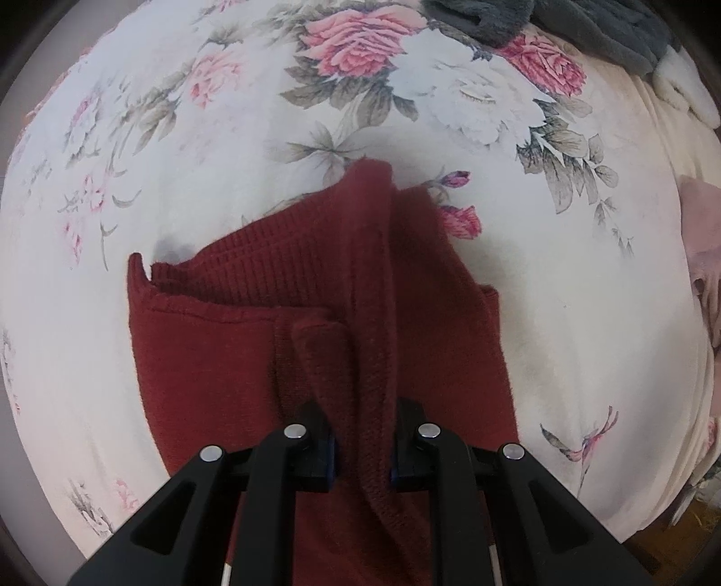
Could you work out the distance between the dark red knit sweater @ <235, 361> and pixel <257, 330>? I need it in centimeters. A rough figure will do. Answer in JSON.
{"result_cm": 2}
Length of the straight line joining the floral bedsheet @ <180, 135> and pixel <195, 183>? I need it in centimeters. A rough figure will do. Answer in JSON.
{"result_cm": 8}
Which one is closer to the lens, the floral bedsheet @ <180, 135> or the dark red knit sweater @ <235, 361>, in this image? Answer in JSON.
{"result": "dark red knit sweater"}
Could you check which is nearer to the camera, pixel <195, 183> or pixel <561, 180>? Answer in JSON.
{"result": "pixel <561, 180>"}
